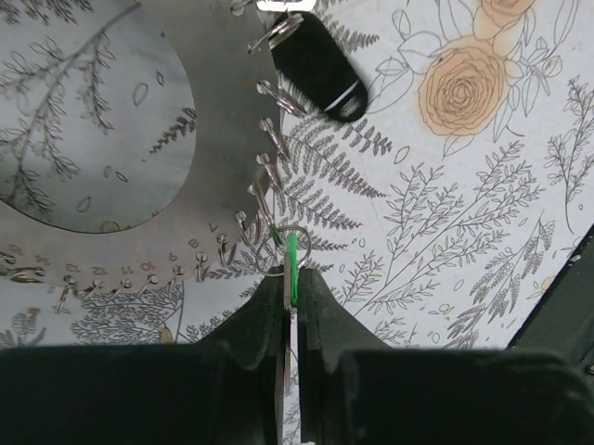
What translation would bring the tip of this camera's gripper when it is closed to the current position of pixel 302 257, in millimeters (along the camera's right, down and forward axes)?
(2, -4, 44)

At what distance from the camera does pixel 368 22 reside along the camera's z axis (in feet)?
0.486

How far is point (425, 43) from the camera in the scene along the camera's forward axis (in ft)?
0.510

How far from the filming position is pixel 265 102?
0.469 feet

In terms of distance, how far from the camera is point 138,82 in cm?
14.4

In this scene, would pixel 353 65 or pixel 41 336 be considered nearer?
pixel 353 65

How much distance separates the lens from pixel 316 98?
0.158m

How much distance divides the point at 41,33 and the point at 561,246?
0.261m

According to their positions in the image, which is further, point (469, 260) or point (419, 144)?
point (469, 260)

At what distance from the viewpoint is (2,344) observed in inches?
7.36

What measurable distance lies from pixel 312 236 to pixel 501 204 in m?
0.098

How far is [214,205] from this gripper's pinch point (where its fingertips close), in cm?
4.5

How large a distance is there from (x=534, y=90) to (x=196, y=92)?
0.471 ft

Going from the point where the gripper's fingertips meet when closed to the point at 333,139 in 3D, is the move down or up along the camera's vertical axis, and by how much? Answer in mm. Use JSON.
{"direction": "up", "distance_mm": 55}

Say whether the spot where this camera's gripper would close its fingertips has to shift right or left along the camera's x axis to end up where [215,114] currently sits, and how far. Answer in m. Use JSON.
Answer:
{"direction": "left", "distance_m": 0.030}

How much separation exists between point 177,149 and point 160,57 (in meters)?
0.034

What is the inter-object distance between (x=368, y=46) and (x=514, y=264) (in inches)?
5.82

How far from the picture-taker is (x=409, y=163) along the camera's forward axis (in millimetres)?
179

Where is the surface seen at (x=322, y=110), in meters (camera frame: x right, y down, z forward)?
(0.010, -0.045, 0.161)

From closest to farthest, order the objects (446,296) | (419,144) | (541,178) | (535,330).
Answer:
(419,144) → (541,178) → (446,296) → (535,330)

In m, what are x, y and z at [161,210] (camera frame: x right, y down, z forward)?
(-0.056, -0.005, 0.165)

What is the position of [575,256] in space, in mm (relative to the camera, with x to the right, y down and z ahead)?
(162, 20, 227)

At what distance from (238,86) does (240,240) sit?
63mm

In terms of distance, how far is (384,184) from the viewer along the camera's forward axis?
0.182 m

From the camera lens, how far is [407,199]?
0.618 feet

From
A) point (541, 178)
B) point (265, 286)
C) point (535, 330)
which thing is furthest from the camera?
point (535, 330)

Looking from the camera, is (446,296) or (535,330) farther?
(535,330)
